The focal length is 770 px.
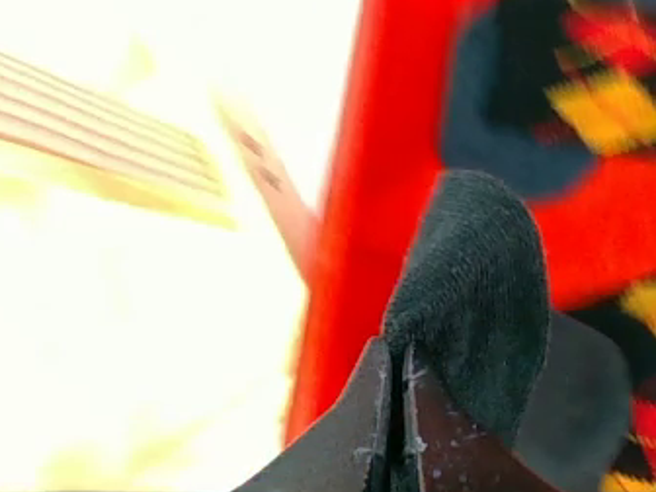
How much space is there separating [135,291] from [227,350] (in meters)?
0.070

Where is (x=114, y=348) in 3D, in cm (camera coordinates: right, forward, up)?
(-11.8, 43.9, -5.7)

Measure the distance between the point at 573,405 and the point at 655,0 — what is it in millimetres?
170

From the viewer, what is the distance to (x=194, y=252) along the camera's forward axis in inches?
16.72

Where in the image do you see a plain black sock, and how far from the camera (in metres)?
(473,289), 0.146 metres

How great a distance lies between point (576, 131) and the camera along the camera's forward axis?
0.334 metres

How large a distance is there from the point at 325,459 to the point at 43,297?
1.360 feet

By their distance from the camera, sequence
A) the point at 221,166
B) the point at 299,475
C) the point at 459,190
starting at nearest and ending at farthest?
the point at 299,475
the point at 459,190
the point at 221,166

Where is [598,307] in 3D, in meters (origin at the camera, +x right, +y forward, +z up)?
(0.114, 0.313, -0.026)

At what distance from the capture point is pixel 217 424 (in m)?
0.400

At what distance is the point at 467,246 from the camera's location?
14.6 centimetres

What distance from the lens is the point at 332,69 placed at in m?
0.411

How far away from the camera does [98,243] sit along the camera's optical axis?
0.455 m

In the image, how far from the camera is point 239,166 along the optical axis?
36.3cm

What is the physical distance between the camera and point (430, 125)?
1.170ft

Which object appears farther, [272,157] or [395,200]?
[272,157]

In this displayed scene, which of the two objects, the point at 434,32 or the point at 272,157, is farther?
the point at 272,157

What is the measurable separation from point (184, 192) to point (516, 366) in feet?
0.688
